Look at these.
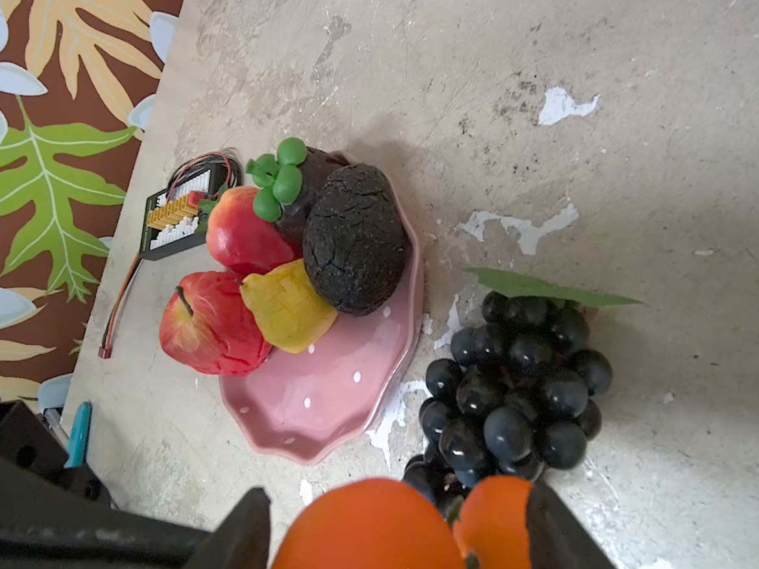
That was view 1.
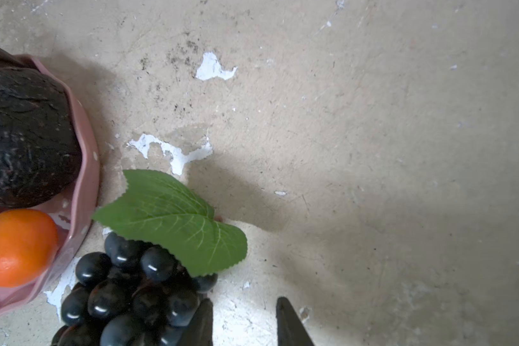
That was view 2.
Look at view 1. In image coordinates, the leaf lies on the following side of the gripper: right.
